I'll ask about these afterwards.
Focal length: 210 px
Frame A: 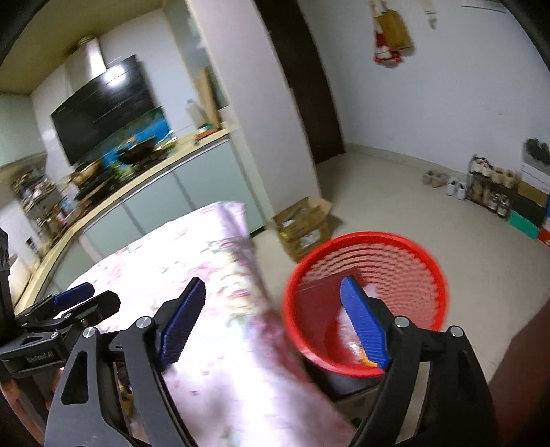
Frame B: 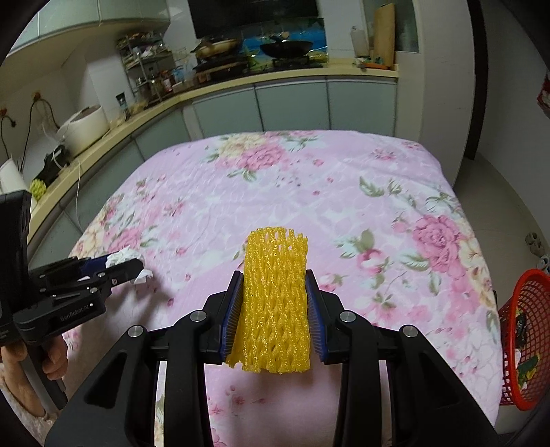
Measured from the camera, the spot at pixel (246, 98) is 94.6 centimeters away.
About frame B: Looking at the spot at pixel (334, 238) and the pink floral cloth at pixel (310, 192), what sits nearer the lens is the spot at pixel (334, 238).
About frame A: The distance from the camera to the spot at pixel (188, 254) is 37.6 centimeters.
